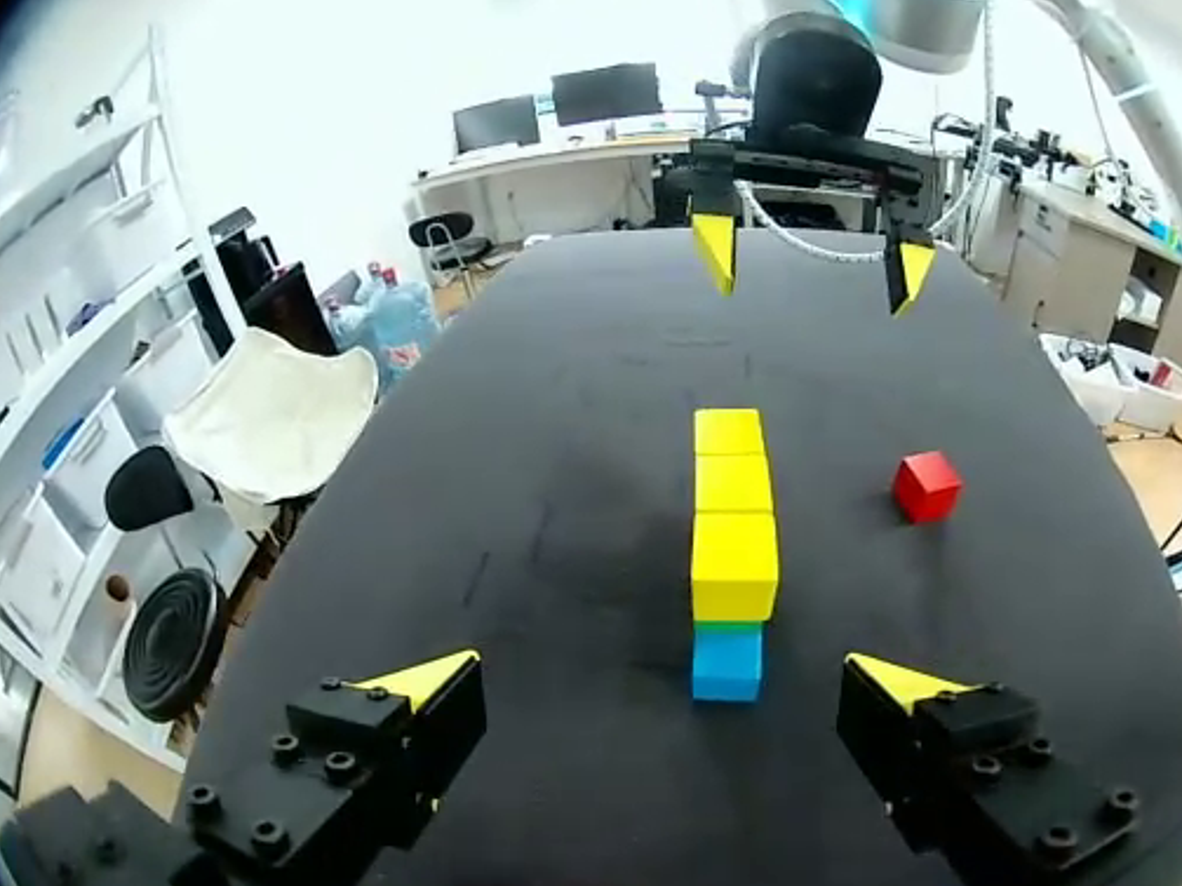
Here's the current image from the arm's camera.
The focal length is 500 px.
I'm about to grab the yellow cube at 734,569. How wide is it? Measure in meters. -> 0.030 m, roughly.
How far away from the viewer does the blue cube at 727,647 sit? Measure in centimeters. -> The blue cube at 727,647 sits about 20.9 cm away.
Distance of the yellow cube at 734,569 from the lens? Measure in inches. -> 6.8 in, roughly.
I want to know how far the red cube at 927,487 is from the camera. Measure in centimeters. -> Maybe 26.3 cm.
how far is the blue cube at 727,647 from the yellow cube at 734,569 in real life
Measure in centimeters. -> The distance is about 5.7 cm.
